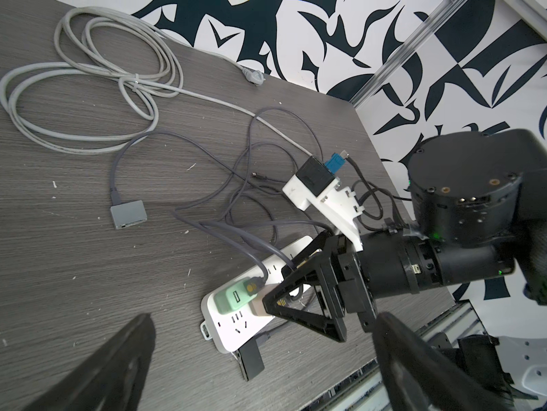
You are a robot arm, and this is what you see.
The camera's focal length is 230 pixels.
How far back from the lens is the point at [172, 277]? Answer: Looks like 31.0 centimeters.
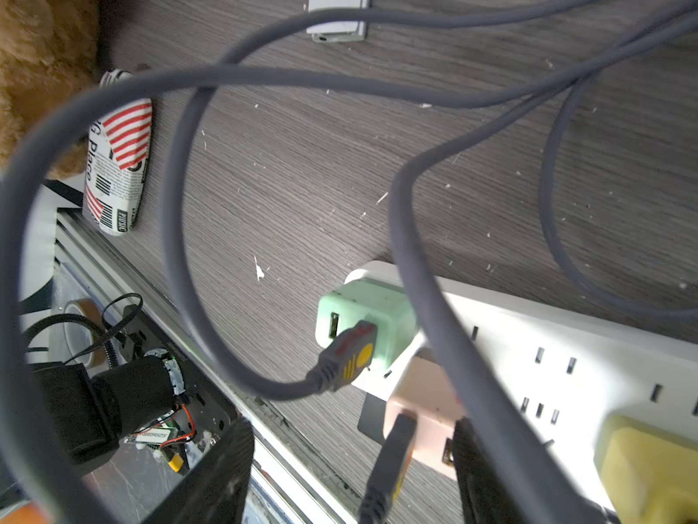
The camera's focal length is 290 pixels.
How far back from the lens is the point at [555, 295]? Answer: Looks like 14.8 centimeters.
